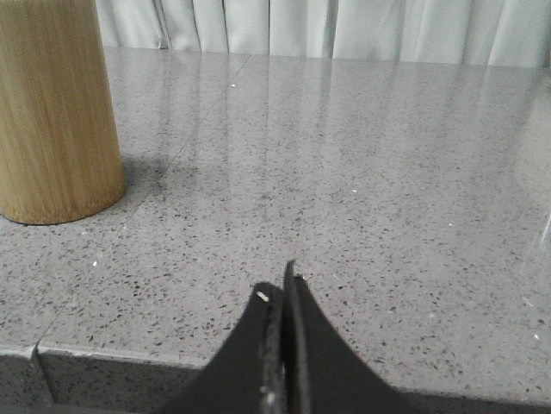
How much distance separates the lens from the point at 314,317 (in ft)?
0.299

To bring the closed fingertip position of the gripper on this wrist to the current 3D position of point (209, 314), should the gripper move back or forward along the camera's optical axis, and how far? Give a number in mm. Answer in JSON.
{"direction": "forward", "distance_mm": 89}

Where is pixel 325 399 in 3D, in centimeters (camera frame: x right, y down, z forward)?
(0.8, 3.0, 6.3)

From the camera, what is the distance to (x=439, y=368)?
7.16 inches

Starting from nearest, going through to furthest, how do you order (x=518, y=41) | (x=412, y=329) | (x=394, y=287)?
(x=412, y=329), (x=394, y=287), (x=518, y=41)

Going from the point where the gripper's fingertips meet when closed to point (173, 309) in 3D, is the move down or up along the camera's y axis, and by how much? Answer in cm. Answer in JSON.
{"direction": "down", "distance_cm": 2.3}

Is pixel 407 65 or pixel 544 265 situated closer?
pixel 544 265

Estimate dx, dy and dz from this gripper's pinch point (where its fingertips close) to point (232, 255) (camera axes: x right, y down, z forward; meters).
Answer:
(-0.027, 0.002, 0.129)

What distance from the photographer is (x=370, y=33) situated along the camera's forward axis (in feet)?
2.321

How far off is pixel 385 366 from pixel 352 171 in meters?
0.191

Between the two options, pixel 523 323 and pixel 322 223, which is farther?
pixel 322 223

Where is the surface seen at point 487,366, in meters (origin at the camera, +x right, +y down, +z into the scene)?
(0.092, 0.073, 0.184)

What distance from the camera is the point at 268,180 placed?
328 mm

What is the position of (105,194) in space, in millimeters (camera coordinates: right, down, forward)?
(-111, -2, 282)

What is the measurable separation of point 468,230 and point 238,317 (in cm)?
16.4

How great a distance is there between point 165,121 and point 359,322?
0.310 metres

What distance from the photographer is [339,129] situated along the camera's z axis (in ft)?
1.413

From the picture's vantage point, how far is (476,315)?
21.0 cm

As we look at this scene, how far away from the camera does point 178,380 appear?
18.4cm

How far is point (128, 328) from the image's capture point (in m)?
0.196

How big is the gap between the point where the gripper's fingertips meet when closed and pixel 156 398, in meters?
0.108

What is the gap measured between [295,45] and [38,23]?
564 millimetres

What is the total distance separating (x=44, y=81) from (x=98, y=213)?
90 mm

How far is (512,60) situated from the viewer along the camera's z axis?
2.297 ft

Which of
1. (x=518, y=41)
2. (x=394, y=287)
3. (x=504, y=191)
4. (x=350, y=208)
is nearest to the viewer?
(x=394, y=287)

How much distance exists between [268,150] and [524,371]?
0.255 metres

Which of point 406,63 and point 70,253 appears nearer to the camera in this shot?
point 70,253
